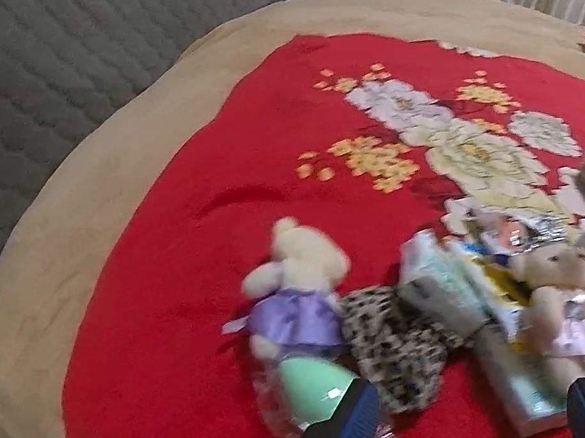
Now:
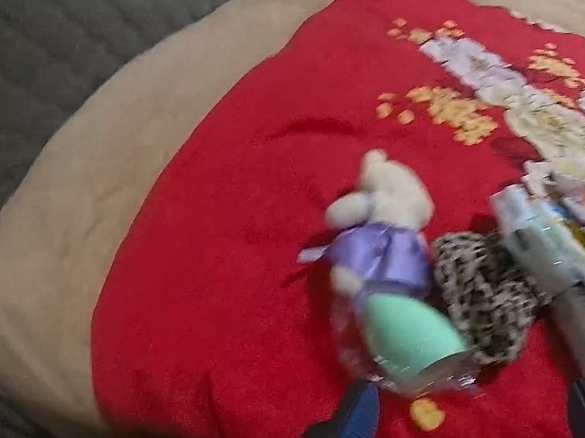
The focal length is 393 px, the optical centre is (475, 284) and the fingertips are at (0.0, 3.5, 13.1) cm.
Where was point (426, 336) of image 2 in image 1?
[331, 395]
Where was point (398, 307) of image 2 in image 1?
[306, 370]
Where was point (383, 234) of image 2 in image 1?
[292, 300]
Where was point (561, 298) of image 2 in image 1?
[477, 337]
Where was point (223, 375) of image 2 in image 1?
out of view
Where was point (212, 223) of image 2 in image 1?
[151, 302]
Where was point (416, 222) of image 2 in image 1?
[326, 283]
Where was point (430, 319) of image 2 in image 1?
[338, 377]
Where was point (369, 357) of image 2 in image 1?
[287, 418]
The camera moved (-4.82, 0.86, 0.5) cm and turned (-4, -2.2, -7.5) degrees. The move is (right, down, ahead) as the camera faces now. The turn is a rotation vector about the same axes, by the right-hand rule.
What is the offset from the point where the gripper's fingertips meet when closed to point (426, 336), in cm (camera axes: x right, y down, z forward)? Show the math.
Same point in image 1: (331, 395)
Lens distortion: too large to triangulate
Estimated depth ≈ 18.4 cm
Right of the camera = (x − centre x) × depth ÷ focal length = (426 − 475) × 18.4 ÷ 393 = -2.3 cm
Down from the camera = (y − centre y) × depth ÷ focal length = (336 − 284) × 18.4 ÷ 393 = 2.4 cm
Offset = (right, down, depth) − fingertips = (-2.3, 2.4, 18.4) − (0.0, 3.5, 13.1) = (-2.3, -1.1, 5.3) cm
Would closing now pinch that exact spot? no
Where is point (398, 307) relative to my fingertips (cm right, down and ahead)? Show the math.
Same point in image 1: (306, 370)
Lens distortion: too large to triangulate
Estimated depth ≈ 19.1 cm
Right of the camera = (x − centre x) × depth ÷ focal length = (398 − 475) × 19.1 ÷ 393 = -3.7 cm
Down from the camera = (y − centre y) × depth ÷ focal length = (307 − 284) × 19.1 ÷ 393 = 1.1 cm
Offset = (right, down, depth) − fingertips = (-3.7, 1.1, 19.1) − (0.0, 3.5, 13.1) = (-3.7, -2.4, 6.0) cm
Would closing now pinch that exact spot? no
